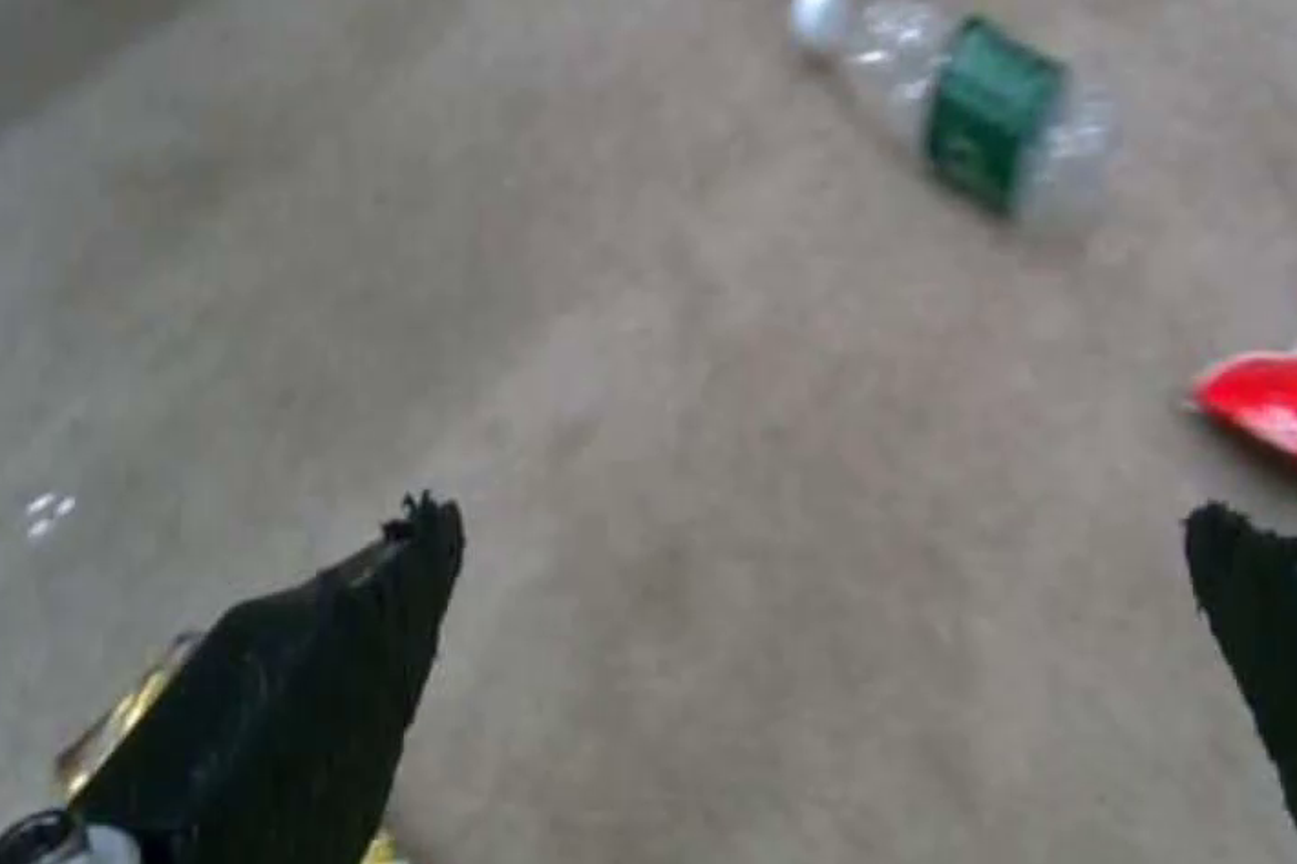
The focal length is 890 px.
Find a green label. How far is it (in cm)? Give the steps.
Location: (1001, 88)
Edges: (936, 92), (1034, 135)
Apparent size = sqrt((1034 - 936)**2 + (135 - 92)**2) = 107 px
Actual size ~ 5.2 cm
Depth = focal length * actual size / apparent size = 890 * 5.2 / 107 = 43.3 cm
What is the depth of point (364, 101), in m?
0.488
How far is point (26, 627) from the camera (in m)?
0.366
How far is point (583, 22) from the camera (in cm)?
52.2
